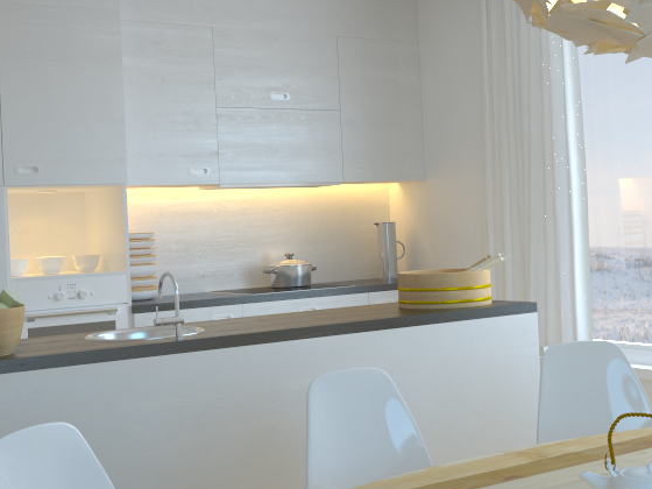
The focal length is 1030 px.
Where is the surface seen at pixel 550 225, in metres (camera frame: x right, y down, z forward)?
(1.16, -0.10, 5.29)

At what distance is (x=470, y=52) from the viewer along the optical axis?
19.3 ft

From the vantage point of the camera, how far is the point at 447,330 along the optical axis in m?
3.84

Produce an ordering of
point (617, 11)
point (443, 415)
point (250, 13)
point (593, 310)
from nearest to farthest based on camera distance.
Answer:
point (617, 11), point (443, 415), point (593, 310), point (250, 13)

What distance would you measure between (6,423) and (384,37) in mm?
3855

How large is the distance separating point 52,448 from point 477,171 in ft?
13.3

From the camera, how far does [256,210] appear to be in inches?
241

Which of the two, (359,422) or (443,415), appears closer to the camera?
(359,422)

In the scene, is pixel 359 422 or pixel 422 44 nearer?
pixel 359 422

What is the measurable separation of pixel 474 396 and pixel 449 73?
2.68 metres

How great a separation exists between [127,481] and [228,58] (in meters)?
2.99

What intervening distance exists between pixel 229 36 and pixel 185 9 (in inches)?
11.3

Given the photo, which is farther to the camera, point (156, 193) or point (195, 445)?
point (156, 193)

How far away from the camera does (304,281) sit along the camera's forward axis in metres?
5.97

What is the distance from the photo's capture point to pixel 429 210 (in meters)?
6.30

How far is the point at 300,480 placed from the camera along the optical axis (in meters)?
3.49

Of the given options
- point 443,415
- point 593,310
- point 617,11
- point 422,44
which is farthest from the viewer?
point 422,44

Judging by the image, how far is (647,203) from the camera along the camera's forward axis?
4989 millimetres

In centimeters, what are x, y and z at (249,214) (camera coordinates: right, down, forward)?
(-45, -18, 610)

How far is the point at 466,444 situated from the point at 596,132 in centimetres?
209

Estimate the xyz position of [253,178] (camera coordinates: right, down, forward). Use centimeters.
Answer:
(-40, -36, 568)

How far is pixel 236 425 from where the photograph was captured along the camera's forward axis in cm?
337

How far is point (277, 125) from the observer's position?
18.9ft
